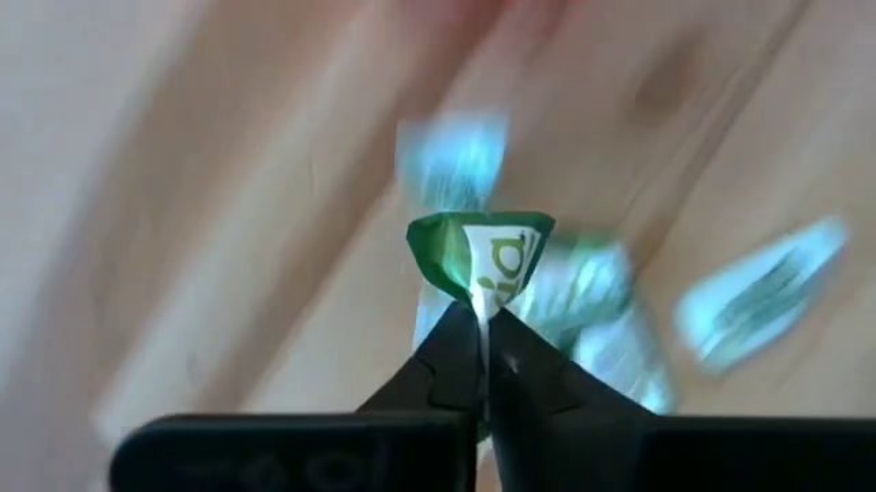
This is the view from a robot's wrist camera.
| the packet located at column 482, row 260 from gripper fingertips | 0.9 inches. |
